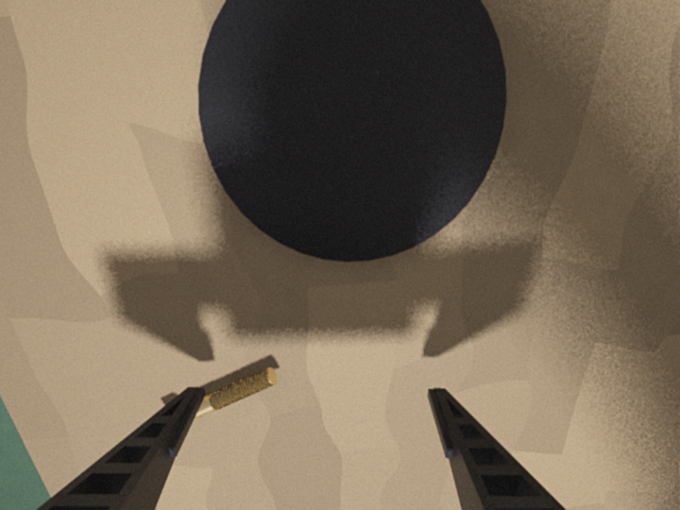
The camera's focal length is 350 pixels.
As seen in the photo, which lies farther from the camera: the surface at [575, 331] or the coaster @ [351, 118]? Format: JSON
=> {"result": "surface at [575, 331]"}
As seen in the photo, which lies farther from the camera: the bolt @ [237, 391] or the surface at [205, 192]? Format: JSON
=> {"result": "bolt @ [237, 391]"}
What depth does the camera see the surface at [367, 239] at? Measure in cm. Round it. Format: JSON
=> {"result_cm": 13}
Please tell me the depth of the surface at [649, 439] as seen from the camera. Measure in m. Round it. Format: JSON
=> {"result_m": 0.18}
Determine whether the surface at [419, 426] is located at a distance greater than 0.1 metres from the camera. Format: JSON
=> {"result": true}
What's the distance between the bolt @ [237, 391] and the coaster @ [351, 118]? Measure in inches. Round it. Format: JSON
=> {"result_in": 5}
